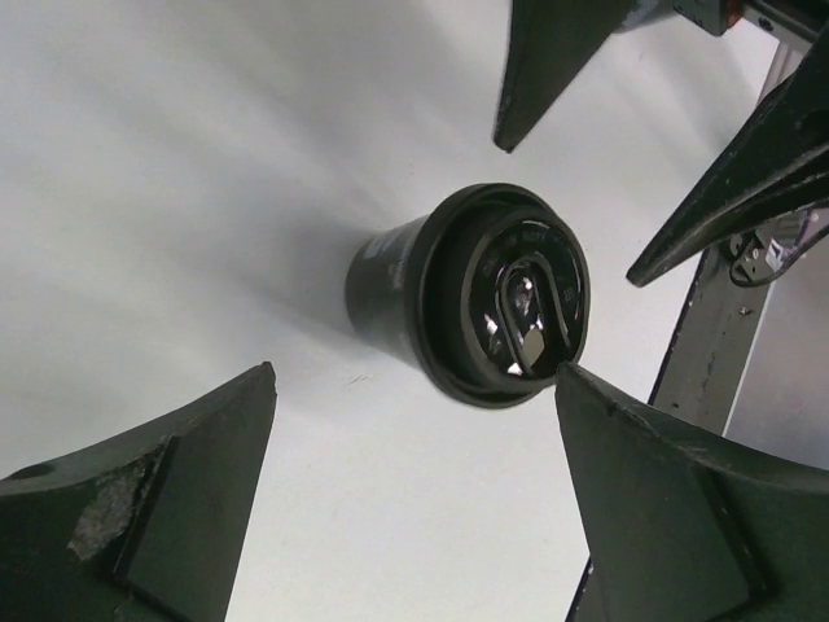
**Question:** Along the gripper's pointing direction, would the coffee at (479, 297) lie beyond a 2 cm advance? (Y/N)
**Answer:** Y

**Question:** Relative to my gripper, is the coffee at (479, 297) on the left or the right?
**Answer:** right

